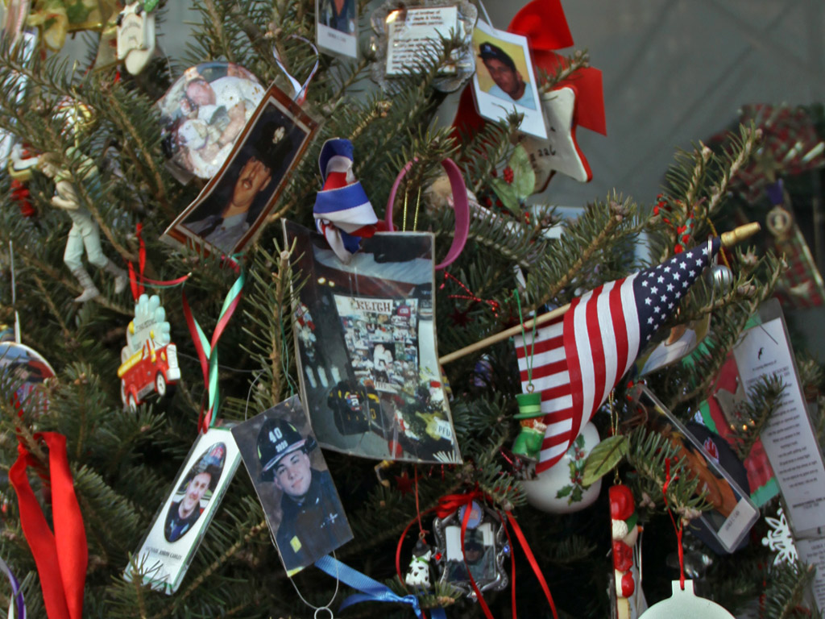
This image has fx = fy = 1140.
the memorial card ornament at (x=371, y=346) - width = 8.6 cm.
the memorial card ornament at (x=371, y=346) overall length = 17.1 cm.
